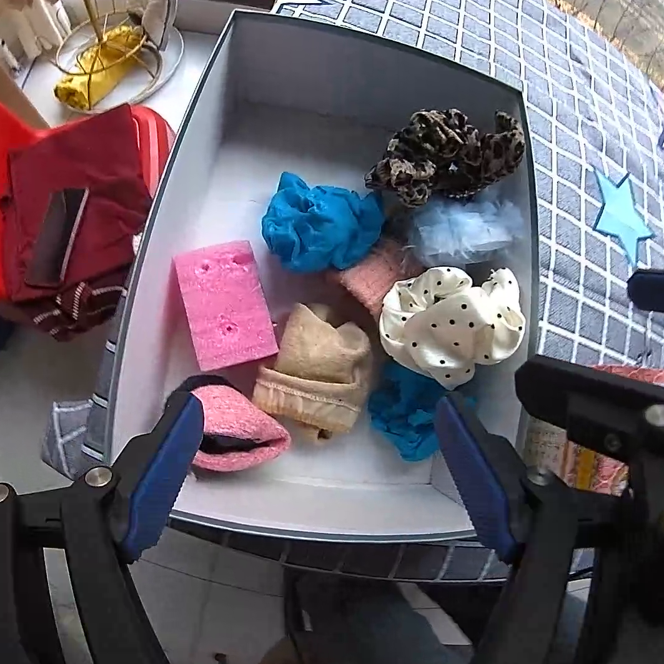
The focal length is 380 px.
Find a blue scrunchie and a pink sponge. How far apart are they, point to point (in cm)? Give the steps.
Blue scrunchie: at (322, 228), depth ~ 19.5 cm
Pink sponge: at (224, 310), depth ~ 20.7 cm
Gap across the image ~ 6.8 cm
Depth gap = 20.7 - 19.5 = 1.2 cm
Total distance = sqrt(gap across the image**2 + depth gap**2) = sqrt(6.8**2 + 1.2**2) = 6.9 cm
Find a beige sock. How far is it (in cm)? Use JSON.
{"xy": [322, 366], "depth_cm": 21.2}
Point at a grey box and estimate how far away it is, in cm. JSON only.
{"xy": [359, 74], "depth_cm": 23.7}
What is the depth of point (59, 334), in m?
0.497
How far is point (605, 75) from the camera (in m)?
0.375
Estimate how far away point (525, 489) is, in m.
0.069
